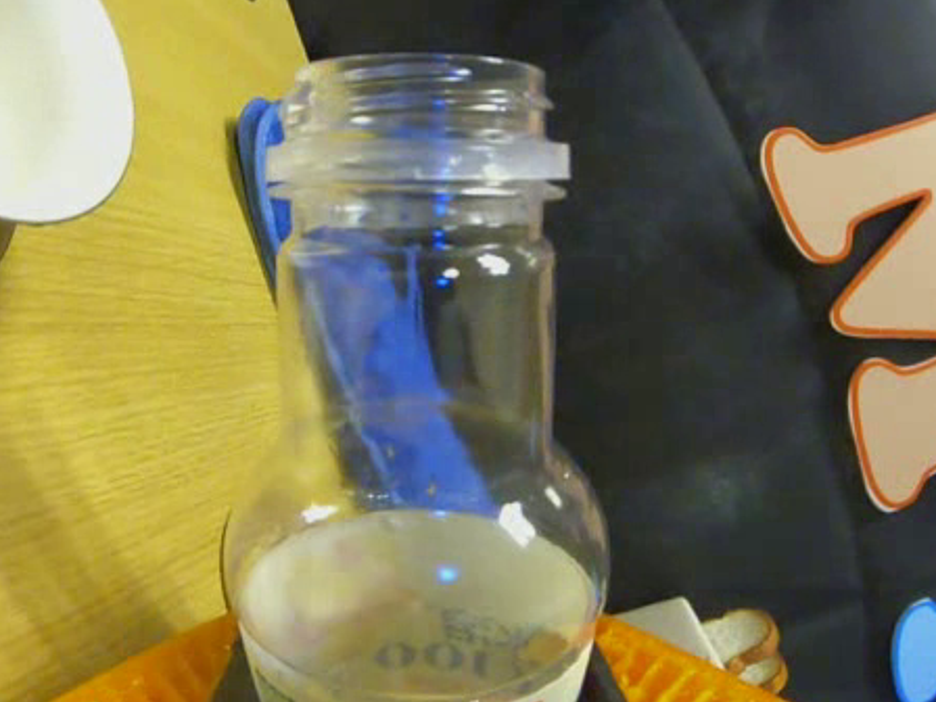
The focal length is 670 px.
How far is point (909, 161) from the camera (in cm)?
47.1
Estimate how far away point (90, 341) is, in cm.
21.5
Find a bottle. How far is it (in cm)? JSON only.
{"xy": [414, 531], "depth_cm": 9.0}
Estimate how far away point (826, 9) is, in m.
0.492
